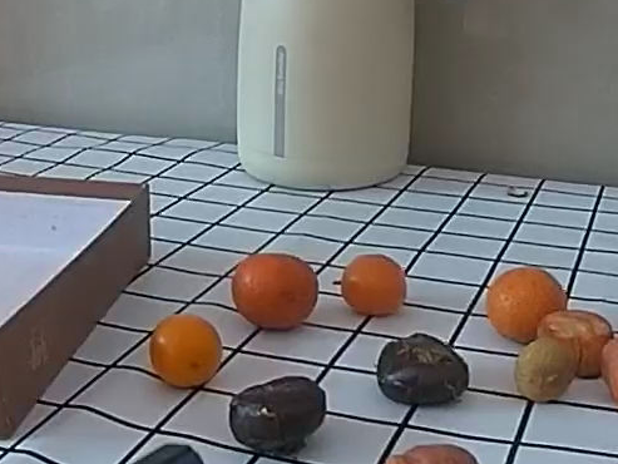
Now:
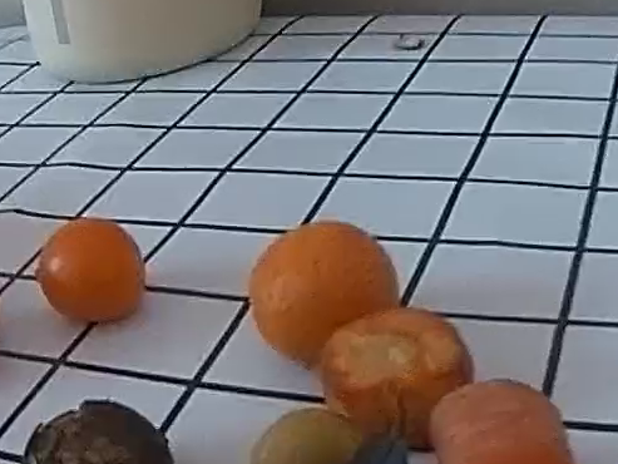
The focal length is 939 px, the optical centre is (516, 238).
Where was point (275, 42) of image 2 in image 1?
[419, 180]
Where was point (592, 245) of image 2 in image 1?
out of view
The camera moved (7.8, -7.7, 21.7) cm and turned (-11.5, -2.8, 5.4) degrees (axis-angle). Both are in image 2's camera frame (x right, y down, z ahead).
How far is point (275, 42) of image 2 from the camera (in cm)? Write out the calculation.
In image 1: (419, 180)
Lens distortion: too large to triangulate
Depth by eye ≈ 48.5 cm
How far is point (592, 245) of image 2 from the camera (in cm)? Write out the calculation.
In image 1: out of view, so can't triangulate
Depth by eye ≈ 29.8 cm
